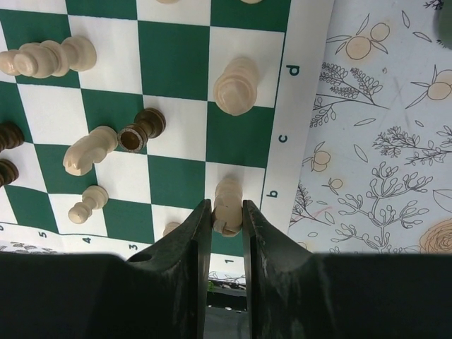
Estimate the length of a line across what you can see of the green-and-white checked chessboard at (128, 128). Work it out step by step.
Actual size ≈ 17.5 cm
Edges: (21, 128), (306, 128)
Size in pixels = 306 - 21 = 285 px
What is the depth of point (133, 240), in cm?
20.8
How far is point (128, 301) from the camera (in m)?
0.04
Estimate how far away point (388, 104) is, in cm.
14.4
